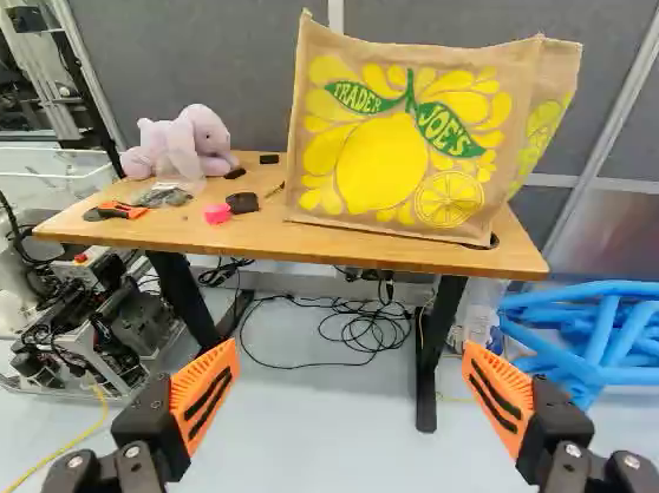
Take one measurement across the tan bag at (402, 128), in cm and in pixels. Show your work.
Physical span ≈ 39.3 cm
Opposite edges: (291, 118), (525, 141)
Span in the image = sqrt((525 - 291)^2 + (141 - 118)^2) = 235 px
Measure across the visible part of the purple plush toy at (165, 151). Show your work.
Physical span ≈ 29.0 cm
Opposite edges: (122, 163), (228, 134)
Span in the image = sqrt((228 - 122)^2 + (163 - 134)^2) = 110 px
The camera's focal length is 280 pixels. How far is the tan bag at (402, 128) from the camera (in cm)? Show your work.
Distance from the camera = focal length * physical span / span in the image = 280 * 39.3 / 235 = 46.8 cm
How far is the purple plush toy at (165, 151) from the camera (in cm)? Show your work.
Distance from the camera = focal length * physical span / span in the image = 280 * 29.0 / 110 = 73.8 cm
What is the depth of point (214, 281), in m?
1.45
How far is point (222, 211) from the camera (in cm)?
59.7
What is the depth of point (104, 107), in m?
1.00
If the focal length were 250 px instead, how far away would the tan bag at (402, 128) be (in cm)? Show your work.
Distance from the camera = focal length * physical span / span in the image = 250 * 39.3 / 235 = 41.8 cm
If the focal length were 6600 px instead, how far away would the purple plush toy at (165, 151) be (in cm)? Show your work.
Distance from the camera = focal length * physical span / span in the image = 6600 * 29.0 / 110 = 1740.0 cm
